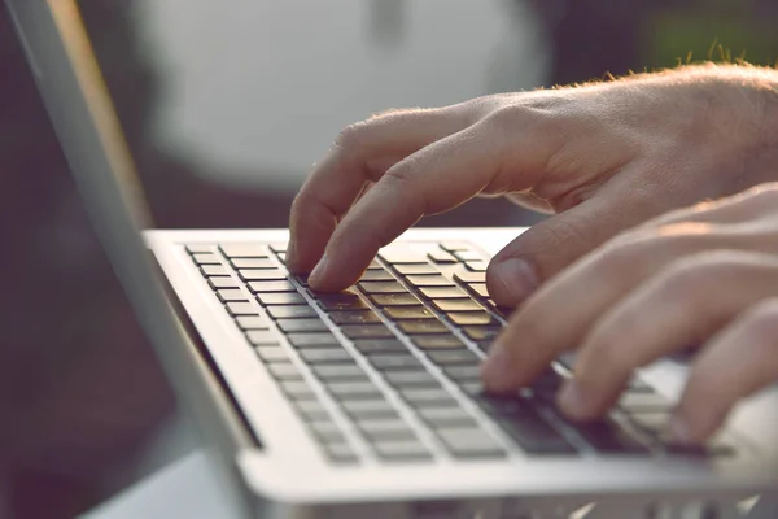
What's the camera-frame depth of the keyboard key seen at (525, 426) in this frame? approx. 44.4 centimeters
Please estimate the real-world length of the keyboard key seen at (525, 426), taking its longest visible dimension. approx. 2.8 centimeters
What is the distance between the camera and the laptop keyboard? approx. 49.2 centimeters
